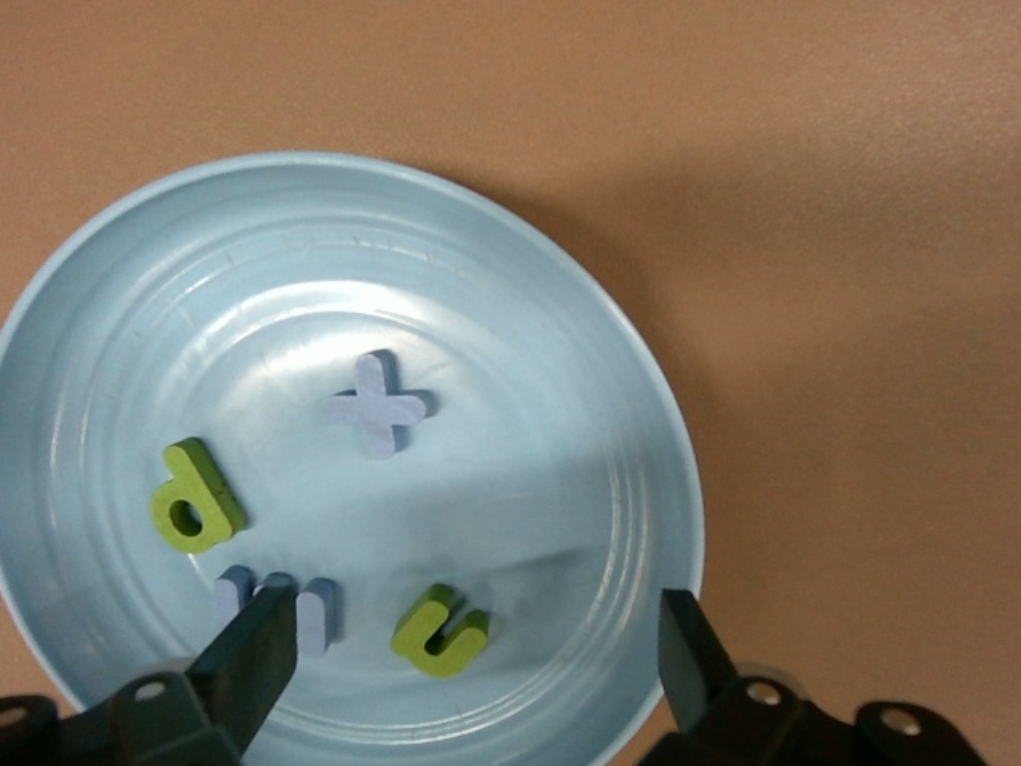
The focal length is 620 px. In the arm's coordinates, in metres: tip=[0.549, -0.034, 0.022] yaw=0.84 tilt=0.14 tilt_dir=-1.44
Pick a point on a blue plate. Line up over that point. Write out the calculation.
Blue plate: pixel (638, 414)
Going straight down, the gripper lands at: (488, 580)
Gap right in the picture ≈ 0.043 m
Gap up in the picture ≈ 0.056 m
Picture right, in the arm's axes = (cos(yaw), sin(yaw)) = (cos(0.84), sin(0.84)) = (0.667, 0.745)
Picture up, in the arm's axes = (-sin(yaw), cos(yaw)) = (-0.745, 0.667)
Move = gap right · picture right + gap up · picture up = 0.043 · (0.667, 0.745) + 0.056 · (-0.745, 0.667) = (-0.013, 0.069) m
Goal = tip + move = (0.549, -0.034) + (-0.013, 0.069) = (0.536, 0.035) m
Distance to move = √((-0.013)² + 0.069²) = 0.070 m
Lined up already (within 0.02 m)? 0.070 ≥ 0.02, so no
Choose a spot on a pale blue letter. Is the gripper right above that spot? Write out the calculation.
Pale blue letter: pixel (313, 618)
Going straight down, the gripper lands at: (488, 580)
Gap right in the picture ≈ -0.053 m
Gap up in the picture ≈ -0.011 m
Picture right, in the arm's axes = (cos(yaw), sin(yaw)) = (cos(0.84), sin(0.84)) = (0.667, 0.745)
Picture up, in the arm's axes = (-sin(yaw), cos(yaw)) = (-0.745, 0.667)
Move = gap right · picture right + gap up · picture up = -0.053 · (0.667, 0.745) + (-0.011) · (-0.745, 0.667) = (-0.027, -0.047) m
Goal = tip + move = (0.549, -0.034) + (-0.027, -0.047) = (0.522, -0.081) m
Distance to move = √((-0.027)² + (-0.047)²) = 0.054 m
Lined up (within 0.02 m)? 0.054 ≥ 0.02, so no
